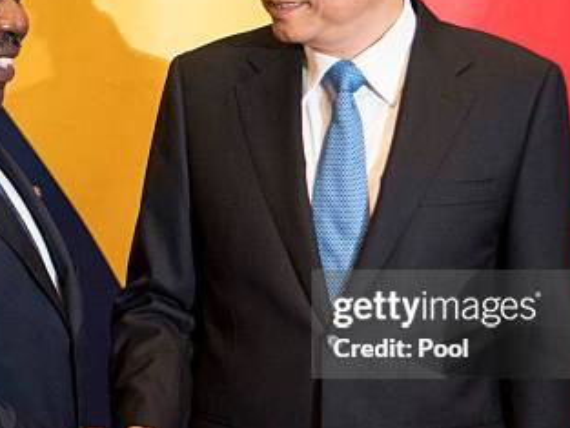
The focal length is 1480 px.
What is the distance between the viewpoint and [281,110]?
93.7 inches

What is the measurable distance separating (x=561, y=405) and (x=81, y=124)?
1201 millimetres

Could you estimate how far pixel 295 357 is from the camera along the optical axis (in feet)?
7.43

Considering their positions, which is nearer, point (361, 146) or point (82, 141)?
point (361, 146)

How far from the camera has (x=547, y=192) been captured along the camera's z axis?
2.33 meters

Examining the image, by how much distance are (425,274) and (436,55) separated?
365mm

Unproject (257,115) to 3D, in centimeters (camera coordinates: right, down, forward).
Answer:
(-4, -16, 239)

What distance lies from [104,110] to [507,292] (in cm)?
105

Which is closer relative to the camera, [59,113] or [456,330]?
[456,330]

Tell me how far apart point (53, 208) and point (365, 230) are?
3.15 feet

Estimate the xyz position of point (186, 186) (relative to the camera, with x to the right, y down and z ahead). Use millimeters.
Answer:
(-160, -45, 2405)

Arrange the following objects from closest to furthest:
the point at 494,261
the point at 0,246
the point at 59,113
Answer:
the point at 0,246
the point at 494,261
the point at 59,113

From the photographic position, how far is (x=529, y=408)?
2.31 metres

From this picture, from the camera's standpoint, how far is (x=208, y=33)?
120 inches

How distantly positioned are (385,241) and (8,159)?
1.93ft

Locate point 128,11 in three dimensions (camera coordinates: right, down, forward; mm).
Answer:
(-321, -415, 3017)

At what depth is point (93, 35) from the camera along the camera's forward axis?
3.00 meters

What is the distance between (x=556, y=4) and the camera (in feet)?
9.93

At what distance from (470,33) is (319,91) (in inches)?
10.6

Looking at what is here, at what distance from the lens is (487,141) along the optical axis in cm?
231

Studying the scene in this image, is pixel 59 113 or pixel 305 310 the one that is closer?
pixel 305 310

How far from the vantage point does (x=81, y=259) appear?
10.0 feet

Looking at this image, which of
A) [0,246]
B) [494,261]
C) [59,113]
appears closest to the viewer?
[0,246]
